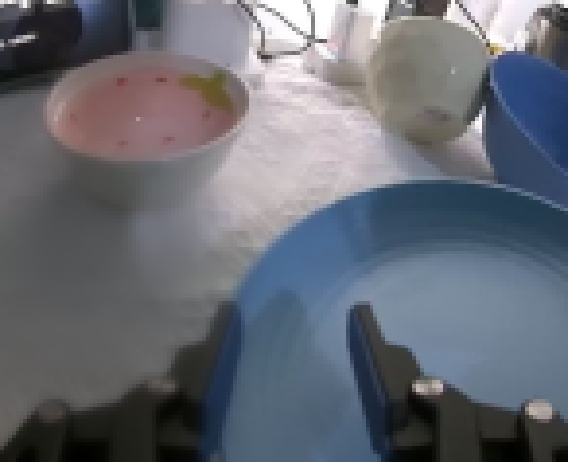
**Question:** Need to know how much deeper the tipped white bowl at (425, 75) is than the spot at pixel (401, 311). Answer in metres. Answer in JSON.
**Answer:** {"result_m": 0.091}

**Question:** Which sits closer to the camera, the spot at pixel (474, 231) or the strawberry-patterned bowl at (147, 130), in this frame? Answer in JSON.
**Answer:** {"result": "spot at pixel (474, 231)"}

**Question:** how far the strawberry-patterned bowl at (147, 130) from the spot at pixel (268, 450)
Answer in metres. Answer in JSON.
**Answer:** {"result_m": 0.209}

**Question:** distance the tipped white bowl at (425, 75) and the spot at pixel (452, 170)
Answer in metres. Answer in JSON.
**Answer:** {"result_m": 0.089}

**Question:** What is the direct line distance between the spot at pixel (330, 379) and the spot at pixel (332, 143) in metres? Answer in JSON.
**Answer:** {"result_m": 0.198}

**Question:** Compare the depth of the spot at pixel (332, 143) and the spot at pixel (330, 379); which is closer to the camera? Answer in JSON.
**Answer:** {"result": "spot at pixel (330, 379)"}

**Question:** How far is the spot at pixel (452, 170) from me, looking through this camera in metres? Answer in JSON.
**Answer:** {"result_m": 0.302}

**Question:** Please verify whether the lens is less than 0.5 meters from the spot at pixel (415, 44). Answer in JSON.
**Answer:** {"result": true}

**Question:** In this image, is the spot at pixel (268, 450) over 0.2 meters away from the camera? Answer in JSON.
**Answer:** {"result": false}

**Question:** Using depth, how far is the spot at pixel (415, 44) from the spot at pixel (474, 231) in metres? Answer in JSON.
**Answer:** {"result_m": 0.159}

